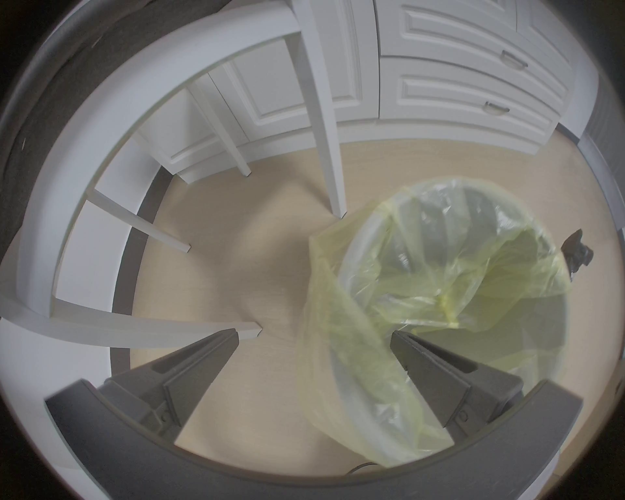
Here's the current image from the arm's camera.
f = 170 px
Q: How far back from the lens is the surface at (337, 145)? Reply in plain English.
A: The depth of the surface at (337, 145) is 22.3 cm.
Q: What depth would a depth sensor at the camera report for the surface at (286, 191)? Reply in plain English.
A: The estimated depth of the surface at (286, 191) from the camera is 46.6 cm.
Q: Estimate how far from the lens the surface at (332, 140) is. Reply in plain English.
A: By my estimate, the surface at (332, 140) is 21.0 cm from the camera.
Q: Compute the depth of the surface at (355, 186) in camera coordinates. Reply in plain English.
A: In this image, the depth of the surface at (355, 186) is roughly 42.2 cm.
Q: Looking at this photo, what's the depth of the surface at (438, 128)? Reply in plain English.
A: The surface at (438, 128) has a depth from the camera of 38.2 cm.
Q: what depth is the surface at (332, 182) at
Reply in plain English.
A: The surface at (332, 182) lies at roughly 28.7 cm from the camera.
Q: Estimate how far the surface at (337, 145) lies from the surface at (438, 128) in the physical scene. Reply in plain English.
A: The vector from the surface at (438, 128) to the surface at (337, 145) has a length of 46.2 cm.
